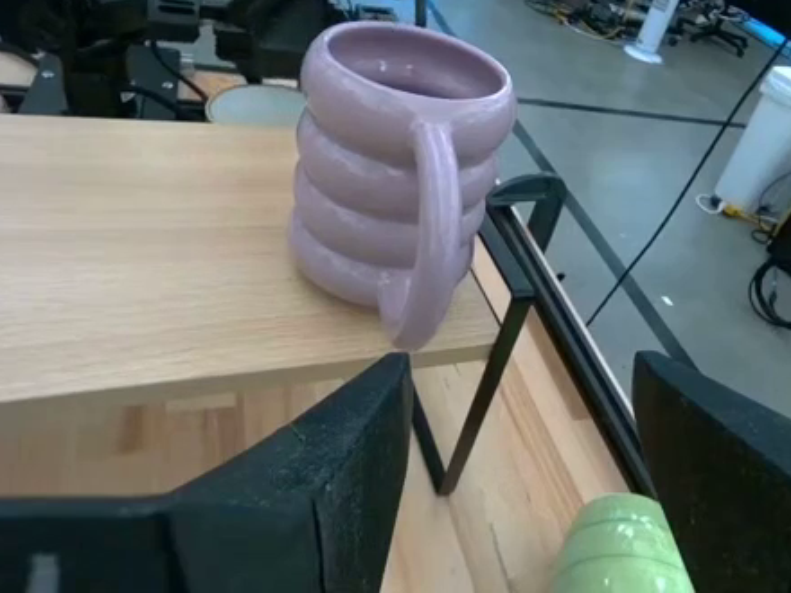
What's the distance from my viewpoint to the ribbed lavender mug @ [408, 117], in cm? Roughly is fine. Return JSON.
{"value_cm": 20}
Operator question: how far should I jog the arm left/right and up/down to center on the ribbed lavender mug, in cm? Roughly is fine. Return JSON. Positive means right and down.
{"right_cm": -3, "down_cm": -3}
